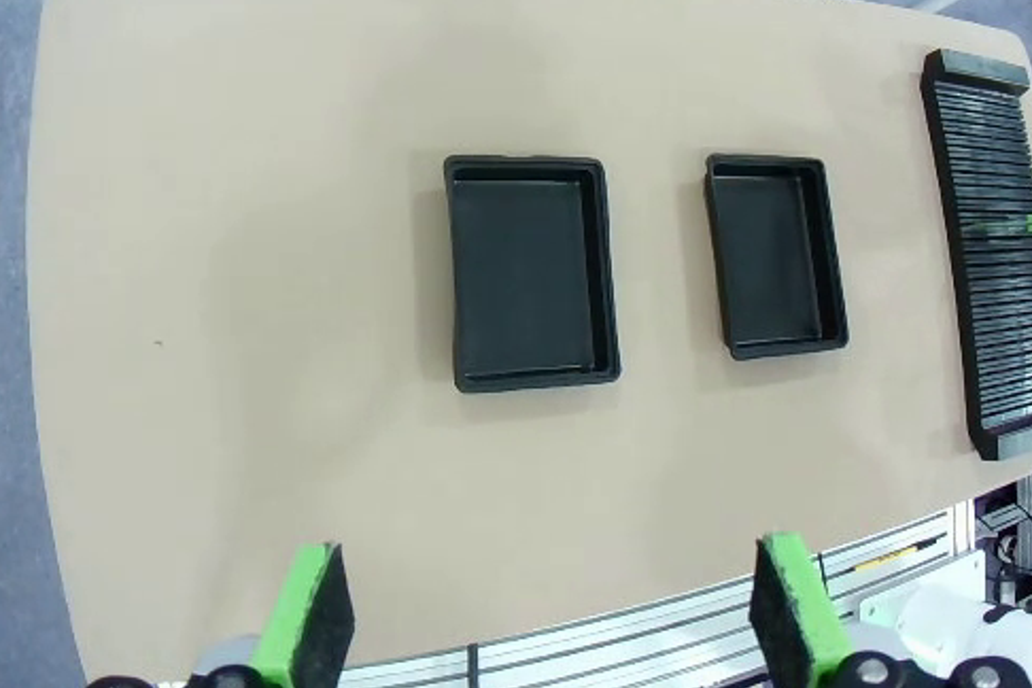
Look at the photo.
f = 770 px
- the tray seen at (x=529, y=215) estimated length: 7.4 inches
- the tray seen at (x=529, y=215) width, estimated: 5.0 inches
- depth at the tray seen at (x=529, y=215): 25.5 inches
